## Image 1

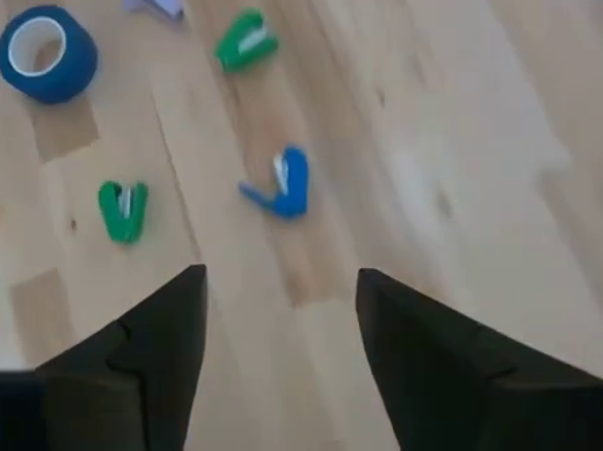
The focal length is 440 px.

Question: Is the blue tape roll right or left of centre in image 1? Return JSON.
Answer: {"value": "left"}

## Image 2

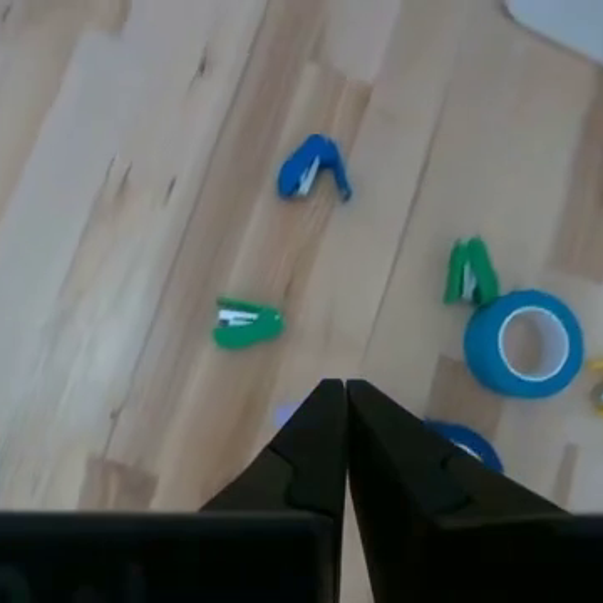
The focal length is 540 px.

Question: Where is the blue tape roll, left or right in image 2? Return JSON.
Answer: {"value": "right"}

